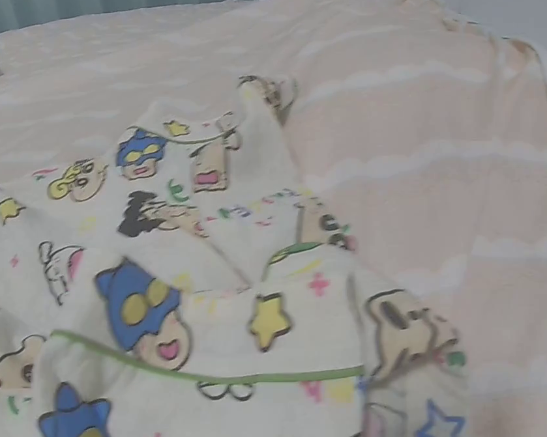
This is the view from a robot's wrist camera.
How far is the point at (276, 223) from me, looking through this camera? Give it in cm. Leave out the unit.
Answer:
17.3
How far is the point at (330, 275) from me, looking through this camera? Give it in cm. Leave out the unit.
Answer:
14.2
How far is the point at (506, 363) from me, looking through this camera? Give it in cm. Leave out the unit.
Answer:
13.7
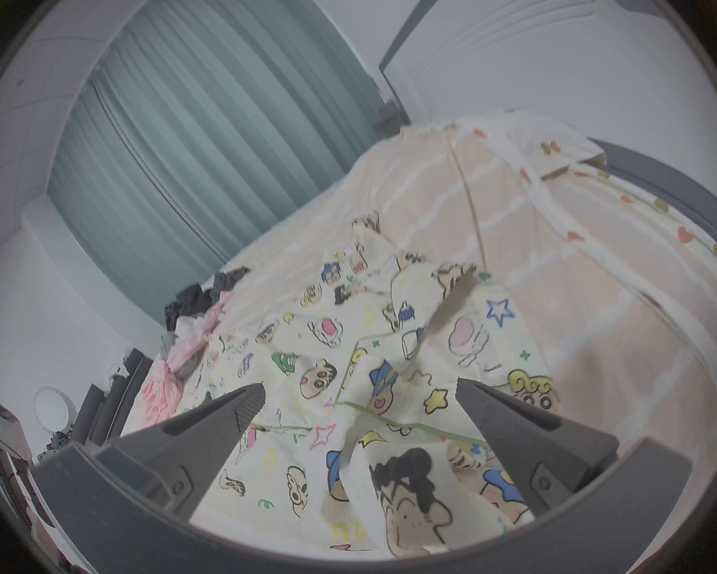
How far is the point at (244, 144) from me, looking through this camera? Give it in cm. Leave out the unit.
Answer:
112.3
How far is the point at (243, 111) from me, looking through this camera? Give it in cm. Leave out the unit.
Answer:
98.7
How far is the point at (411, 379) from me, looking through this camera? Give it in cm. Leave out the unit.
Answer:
17.0
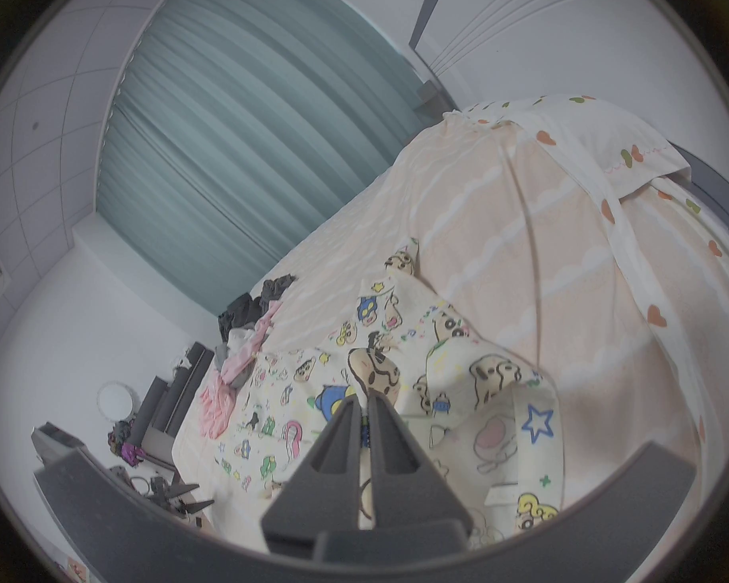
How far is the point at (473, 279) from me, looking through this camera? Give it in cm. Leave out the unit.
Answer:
19.5
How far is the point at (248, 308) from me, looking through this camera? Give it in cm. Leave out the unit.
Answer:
76.4
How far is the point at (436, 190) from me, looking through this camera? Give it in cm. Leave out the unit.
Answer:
26.2
